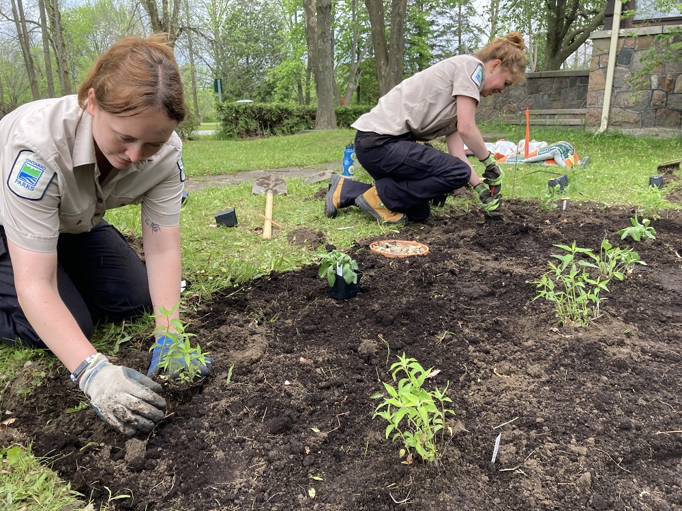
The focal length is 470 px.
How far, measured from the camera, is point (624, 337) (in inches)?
70.8

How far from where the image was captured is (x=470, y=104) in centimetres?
312

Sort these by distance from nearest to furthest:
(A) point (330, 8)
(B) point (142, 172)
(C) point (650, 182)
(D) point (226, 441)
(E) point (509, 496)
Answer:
1. (E) point (509, 496)
2. (D) point (226, 441)
3. (B) point (142, 172)
4. (C) point (650, 182)
5. (A) point (330, 8)

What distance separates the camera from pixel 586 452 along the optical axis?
1.30 meters

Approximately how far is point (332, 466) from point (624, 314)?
1445 mm

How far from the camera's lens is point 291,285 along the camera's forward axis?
2.47 metres

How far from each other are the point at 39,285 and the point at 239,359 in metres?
0.72

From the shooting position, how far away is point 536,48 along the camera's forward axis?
26.5 metres

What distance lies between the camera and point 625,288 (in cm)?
223

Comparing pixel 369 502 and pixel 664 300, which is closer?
pixel 369 502

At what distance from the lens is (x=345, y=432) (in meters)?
1.44

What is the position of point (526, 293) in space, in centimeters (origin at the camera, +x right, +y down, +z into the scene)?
(88, 18, 221)

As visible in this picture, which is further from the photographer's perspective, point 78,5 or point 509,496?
point 78,5

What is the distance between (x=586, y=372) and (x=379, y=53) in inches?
428

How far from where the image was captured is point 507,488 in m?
1.22

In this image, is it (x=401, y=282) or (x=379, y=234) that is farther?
(x=379, y=234)

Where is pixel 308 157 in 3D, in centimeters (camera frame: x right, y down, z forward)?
(-57, -173, 819)

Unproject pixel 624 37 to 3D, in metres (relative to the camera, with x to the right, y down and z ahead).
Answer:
(4.84, -3.73, 7.96)

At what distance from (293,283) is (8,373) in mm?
1282

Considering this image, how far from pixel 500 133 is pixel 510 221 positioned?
24.4 feet

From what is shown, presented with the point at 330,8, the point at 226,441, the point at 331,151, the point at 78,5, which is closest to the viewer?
the point at 226,441

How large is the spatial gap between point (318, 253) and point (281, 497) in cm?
147

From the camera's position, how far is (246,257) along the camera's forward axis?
289 cm
